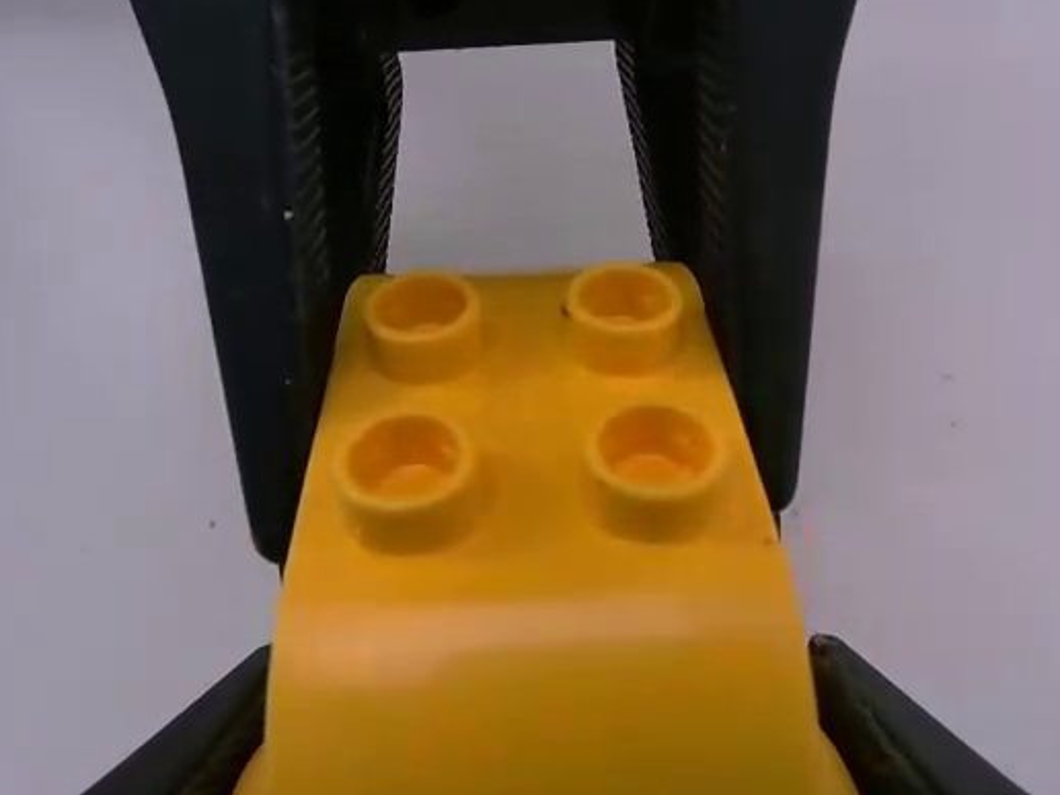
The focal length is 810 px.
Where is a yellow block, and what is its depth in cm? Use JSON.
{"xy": [543, 672], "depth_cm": 5.0}
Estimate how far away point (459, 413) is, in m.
0.065
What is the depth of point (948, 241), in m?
0.175
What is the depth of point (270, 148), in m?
0.061
